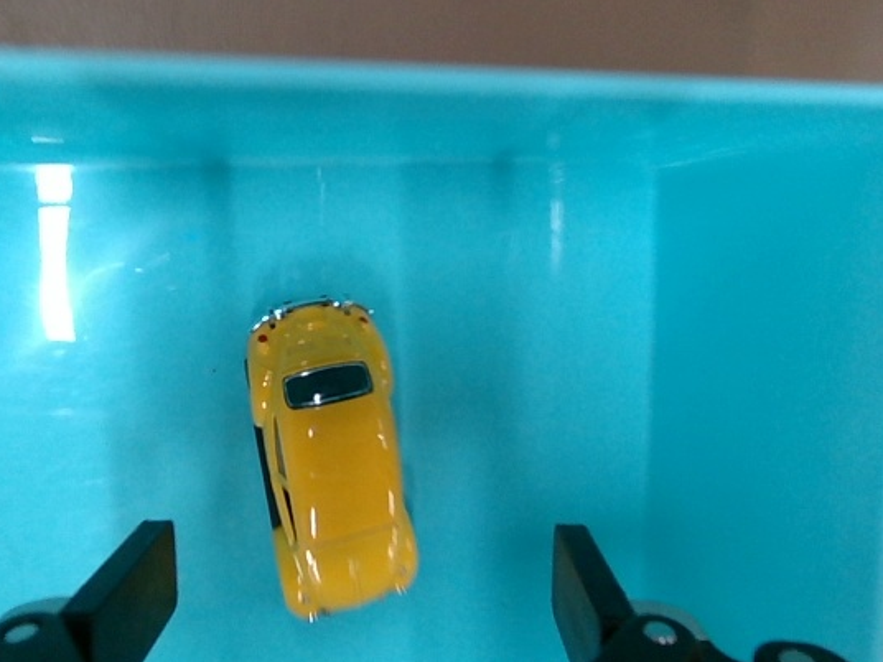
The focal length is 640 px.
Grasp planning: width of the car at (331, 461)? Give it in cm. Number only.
3.5
